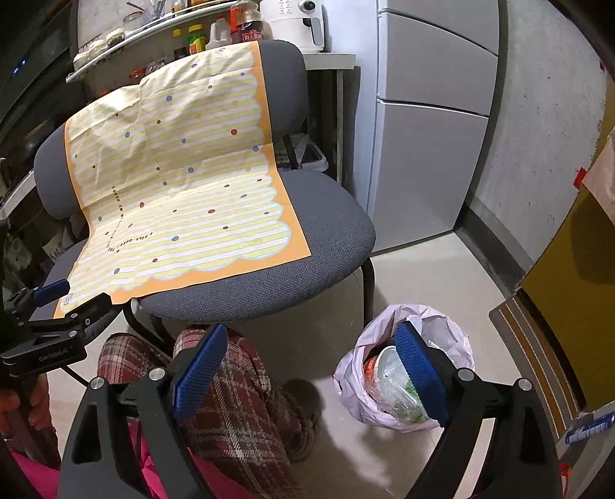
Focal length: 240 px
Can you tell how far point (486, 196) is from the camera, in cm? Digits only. 81.1
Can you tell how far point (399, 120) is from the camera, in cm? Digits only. 53.1
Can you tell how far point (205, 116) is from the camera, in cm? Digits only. 43.0
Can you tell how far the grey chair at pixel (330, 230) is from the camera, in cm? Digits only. 37.3
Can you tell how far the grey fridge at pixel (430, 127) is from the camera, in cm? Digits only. 56.3
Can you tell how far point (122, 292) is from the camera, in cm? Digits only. 30.5
